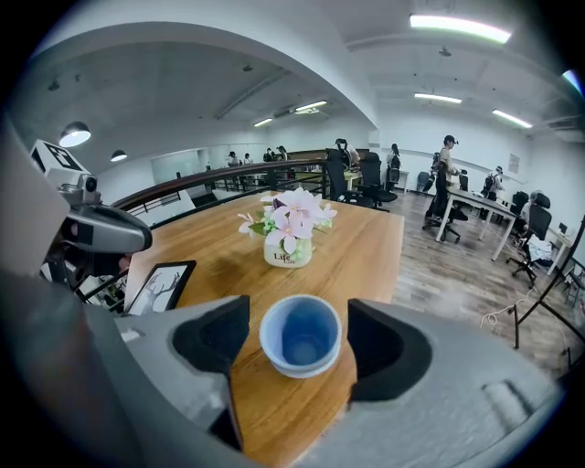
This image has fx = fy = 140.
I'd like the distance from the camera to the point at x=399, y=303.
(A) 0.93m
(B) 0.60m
A
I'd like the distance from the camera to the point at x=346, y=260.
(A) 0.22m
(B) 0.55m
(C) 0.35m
C
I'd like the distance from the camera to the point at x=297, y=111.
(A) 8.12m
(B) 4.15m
B
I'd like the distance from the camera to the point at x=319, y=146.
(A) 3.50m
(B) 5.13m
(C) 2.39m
B
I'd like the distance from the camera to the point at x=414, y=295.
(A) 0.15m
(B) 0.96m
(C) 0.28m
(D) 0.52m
B
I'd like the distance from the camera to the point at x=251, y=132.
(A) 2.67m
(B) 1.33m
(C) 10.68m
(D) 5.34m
D
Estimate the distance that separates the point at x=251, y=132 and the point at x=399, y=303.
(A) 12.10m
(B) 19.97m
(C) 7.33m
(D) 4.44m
C
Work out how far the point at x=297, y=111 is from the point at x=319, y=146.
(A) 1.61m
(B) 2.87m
A
